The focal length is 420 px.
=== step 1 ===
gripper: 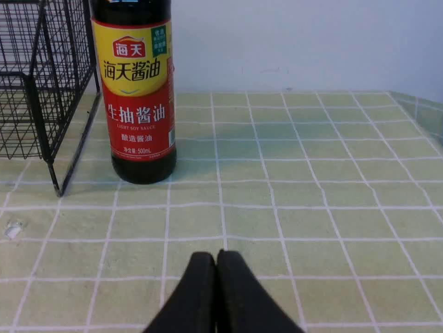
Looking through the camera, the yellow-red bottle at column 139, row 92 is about 13 inches away.
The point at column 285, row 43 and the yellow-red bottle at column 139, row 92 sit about 11 inches from each other.
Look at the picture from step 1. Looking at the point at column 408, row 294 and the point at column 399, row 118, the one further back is the point at column 399, row 118.
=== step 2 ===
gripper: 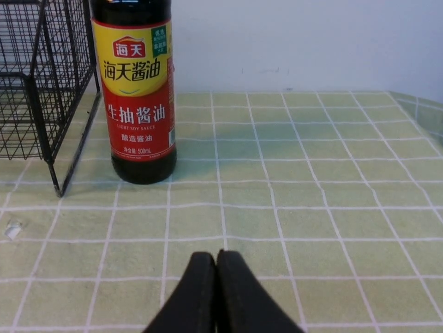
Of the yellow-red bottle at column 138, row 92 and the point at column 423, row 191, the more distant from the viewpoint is the point at column 423, row 191.
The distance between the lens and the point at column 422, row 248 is 13 inches.
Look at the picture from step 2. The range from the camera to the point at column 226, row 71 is 23 inches.
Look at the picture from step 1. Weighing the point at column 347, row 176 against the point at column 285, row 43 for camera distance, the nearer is the point at column 347, row 176.
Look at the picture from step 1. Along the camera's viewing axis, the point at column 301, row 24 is 21 inches out.
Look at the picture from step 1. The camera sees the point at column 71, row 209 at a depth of 14 inches.
